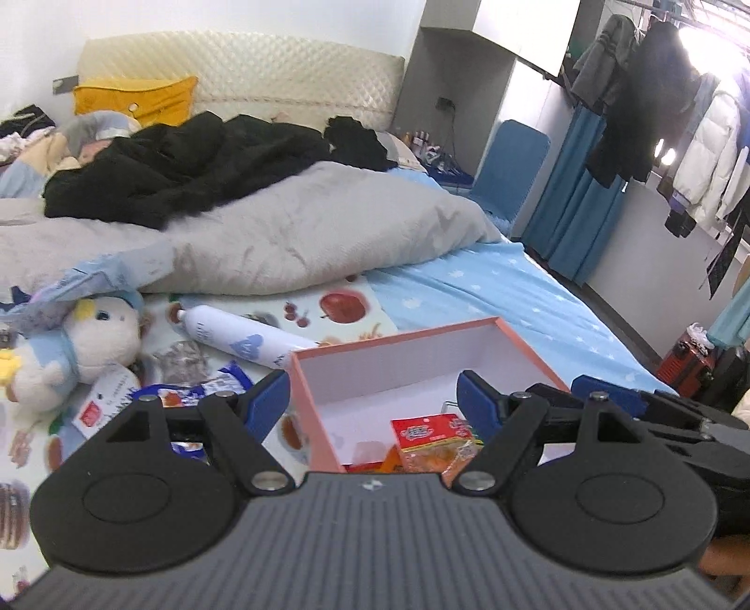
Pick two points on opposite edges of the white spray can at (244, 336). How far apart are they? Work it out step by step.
Real size ≈ 5.6 cm
Edges: (238, 356), (250, 319)
Size in the image = √((250 - 238)² + (356 - 319)²) = 39 px
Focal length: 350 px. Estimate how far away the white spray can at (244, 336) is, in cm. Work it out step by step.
Depth = focal length · real size / size in the image = 350 · 5.6 / 39 = 50.3 cm
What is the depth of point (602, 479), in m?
0.051
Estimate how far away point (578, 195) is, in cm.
206.3
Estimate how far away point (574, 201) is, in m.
2.095
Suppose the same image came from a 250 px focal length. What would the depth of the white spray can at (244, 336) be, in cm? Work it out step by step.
Depth = focal length · real size / size in the image = 250 · 5.6 / 39 = 35.9 cm
